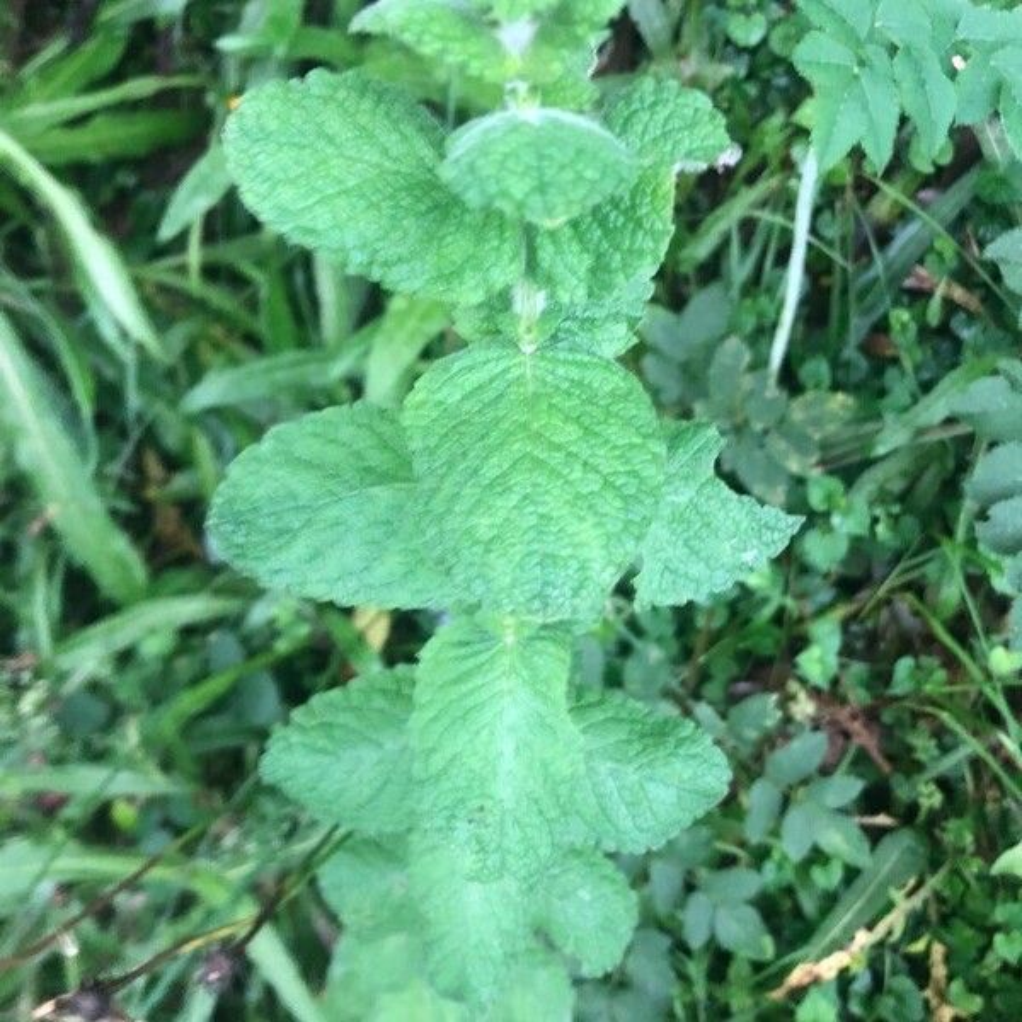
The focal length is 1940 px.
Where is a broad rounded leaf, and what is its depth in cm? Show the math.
Pixel: (367, 186)
Opposite edges: (241, 104), (510, 281)
Apparent size = sqrt((510 - 241)^2 + (281 - 104)^2) = 322 px
Real size ≈ 4.2 cm
Distance = focal length * real size / apparent size = 1940 * 4.2 / 322 = 25.3 cm
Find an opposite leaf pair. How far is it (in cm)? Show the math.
Pixel: (491, 498)
Opposite edges: (215, 503), (792, 518)
Apparent size = sqrt((792 - 215)^2 + (518 - 503)^2) = 577 px
Real size ≈ 7.7 cm
Distance = focal length * real size / apparent size = 1940 * 7.7 / 577 = 25.9 cm
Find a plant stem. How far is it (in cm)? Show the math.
Pixel: (796, 263)
Opposite edges: (775, 382), (813, 150)
Apparent size = sqrt((813 - 775)^2 + (382 - 150)^2) = 235 px
Real size ≈ 4.7 cm
Distance = focal length * real size / apparent size = 1940 * 4.7 / 235 = 38.8 cm
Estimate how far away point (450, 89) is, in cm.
39.6
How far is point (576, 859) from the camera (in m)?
0.335
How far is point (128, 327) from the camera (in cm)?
42.4
